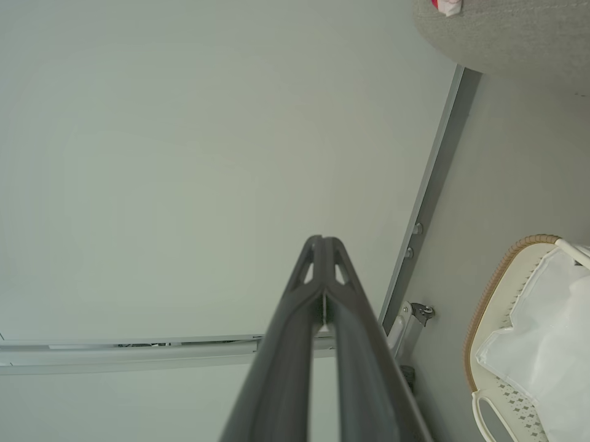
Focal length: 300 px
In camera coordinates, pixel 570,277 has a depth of 37.7 centimetres.
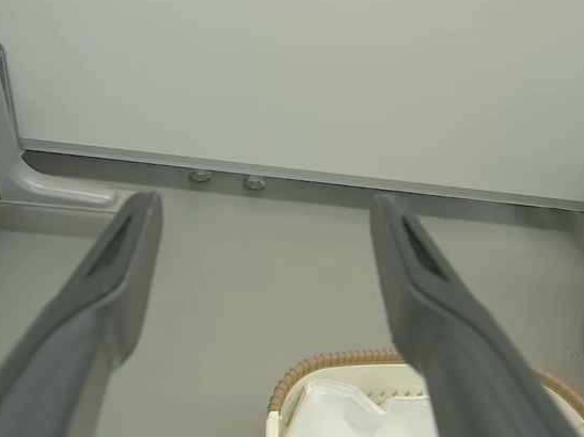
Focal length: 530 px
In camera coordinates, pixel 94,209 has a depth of 68.2 centimetres.
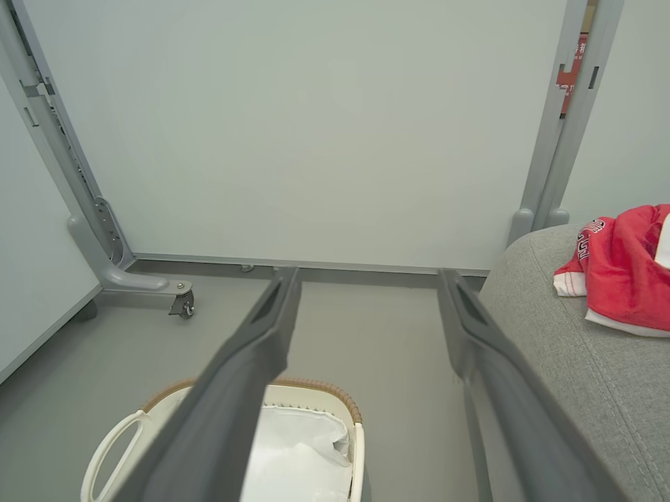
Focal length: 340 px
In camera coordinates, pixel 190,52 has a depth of 62.4 centimetres.
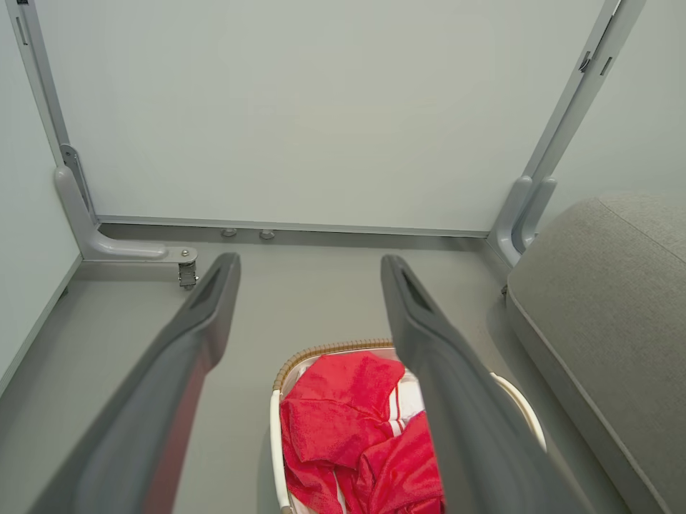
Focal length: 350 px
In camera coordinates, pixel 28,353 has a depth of 51.2 centimetres.
